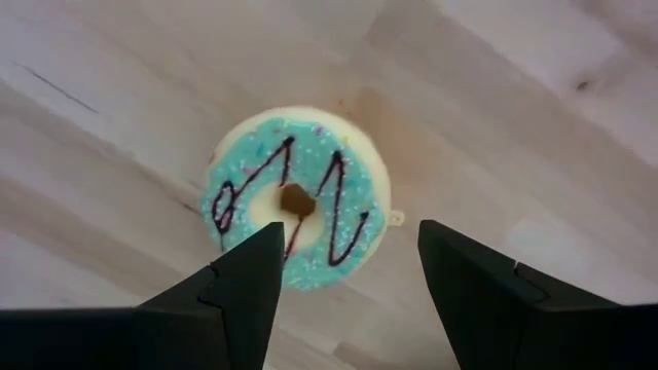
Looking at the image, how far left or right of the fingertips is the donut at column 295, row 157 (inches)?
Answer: Seen from the wrist camera, the donut at column 295, row 157 is offset from the fingertips by 0.9 inches left.
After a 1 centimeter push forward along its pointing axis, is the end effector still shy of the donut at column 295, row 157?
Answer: yes
